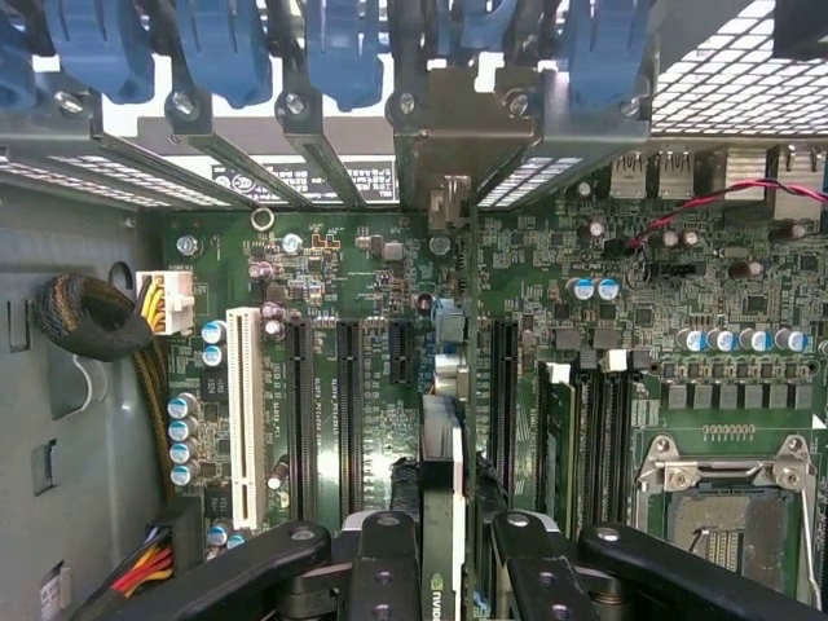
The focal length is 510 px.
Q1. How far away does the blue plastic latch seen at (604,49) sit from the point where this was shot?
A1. ~0.079 m

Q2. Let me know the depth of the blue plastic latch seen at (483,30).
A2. ~0.082 m

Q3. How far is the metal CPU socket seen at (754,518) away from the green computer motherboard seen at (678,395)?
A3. ~0.064 m

